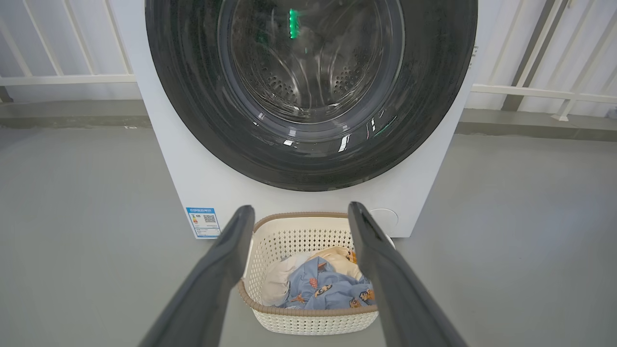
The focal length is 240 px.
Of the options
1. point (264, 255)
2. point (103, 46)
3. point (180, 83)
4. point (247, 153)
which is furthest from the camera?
point (103, 46)

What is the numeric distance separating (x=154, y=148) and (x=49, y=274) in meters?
0.607

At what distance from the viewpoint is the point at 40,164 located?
2.997ft

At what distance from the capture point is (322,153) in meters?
0.450

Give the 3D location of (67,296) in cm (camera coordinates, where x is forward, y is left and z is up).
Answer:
(49.9, 52.7, -27.9)

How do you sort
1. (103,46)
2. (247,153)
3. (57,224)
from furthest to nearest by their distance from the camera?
(103,46), (57,224), (247,153)

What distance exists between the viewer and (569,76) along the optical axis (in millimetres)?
1189

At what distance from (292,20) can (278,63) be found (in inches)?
2.90

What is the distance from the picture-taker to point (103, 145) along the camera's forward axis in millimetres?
1051

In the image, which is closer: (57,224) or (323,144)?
(323,144)

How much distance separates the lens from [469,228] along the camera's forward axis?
70.5 cm

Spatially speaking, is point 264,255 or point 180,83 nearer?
point 180,83

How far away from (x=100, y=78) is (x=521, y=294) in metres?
1.814

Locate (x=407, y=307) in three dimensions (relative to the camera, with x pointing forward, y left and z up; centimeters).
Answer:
(6.5, -2.7, -3.8)

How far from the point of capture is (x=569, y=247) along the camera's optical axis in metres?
0.647

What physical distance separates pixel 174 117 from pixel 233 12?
0.665 ft

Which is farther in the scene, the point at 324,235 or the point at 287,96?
the point at 324,235

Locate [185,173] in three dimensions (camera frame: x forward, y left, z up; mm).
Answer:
(496, 252, -9)

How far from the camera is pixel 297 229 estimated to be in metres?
0.563

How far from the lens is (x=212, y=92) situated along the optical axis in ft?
1.283

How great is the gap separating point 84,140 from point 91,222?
0.657 meters

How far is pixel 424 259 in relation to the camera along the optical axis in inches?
24.05

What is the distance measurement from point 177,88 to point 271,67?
0.161 meters
